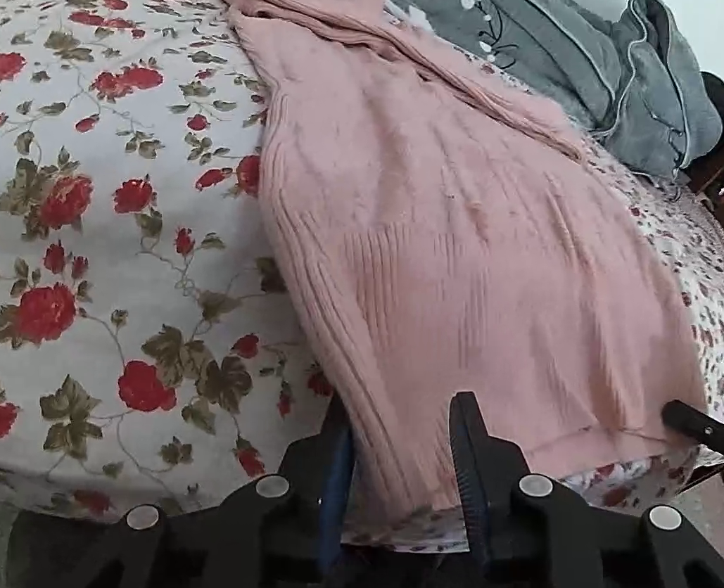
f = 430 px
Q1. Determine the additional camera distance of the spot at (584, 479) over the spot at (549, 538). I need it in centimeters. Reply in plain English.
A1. Approximately 12.7 cm.

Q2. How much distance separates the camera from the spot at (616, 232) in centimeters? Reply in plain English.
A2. That's 29.9 cm.

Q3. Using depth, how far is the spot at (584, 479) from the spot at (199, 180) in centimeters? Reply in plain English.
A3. About 22.3 cm apart.

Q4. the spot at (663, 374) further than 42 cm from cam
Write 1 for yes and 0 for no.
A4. 0

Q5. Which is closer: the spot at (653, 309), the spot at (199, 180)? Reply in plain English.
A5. Looks like the spot at (199, 180).

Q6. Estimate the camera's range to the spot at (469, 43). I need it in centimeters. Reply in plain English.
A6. It's roughly 56.0 cm from the lens.

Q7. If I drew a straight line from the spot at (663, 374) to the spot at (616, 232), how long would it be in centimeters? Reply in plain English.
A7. That's roughly 12.1 cm.

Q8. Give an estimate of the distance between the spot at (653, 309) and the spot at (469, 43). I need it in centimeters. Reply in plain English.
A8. Looks like 49.3 cm.

